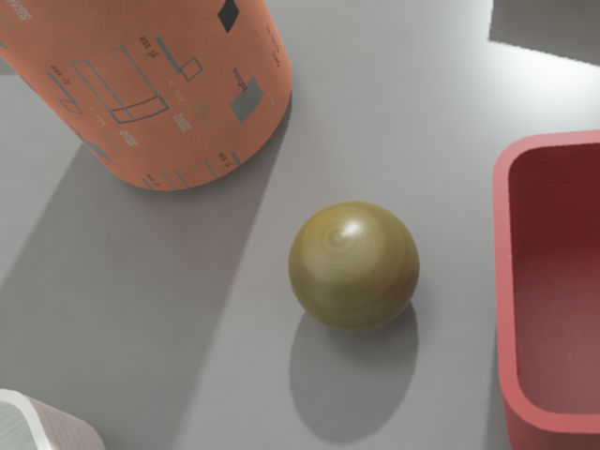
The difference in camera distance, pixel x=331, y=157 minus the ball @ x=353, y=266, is 2.5 inches.
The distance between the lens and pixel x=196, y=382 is 9.7 inches.
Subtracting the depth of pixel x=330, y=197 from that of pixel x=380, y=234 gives -2.1 inches.
